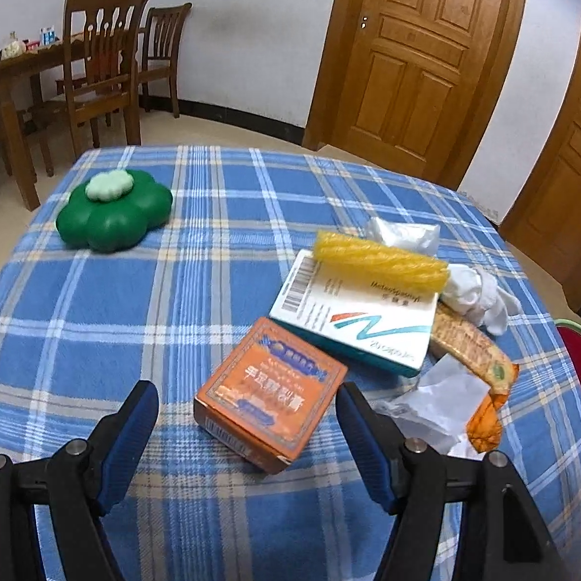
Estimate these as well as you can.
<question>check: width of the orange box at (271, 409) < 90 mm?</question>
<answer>yes</answer>
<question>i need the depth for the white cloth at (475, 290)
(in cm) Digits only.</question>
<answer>17.0</answer>
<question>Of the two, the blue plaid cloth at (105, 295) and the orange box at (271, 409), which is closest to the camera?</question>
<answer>orange box</answer>
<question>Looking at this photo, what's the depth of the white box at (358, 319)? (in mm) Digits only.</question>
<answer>153</answer>
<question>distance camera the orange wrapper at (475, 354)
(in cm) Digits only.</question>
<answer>15.9</answer>
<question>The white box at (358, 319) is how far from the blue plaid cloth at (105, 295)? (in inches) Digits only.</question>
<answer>6.0</answer>
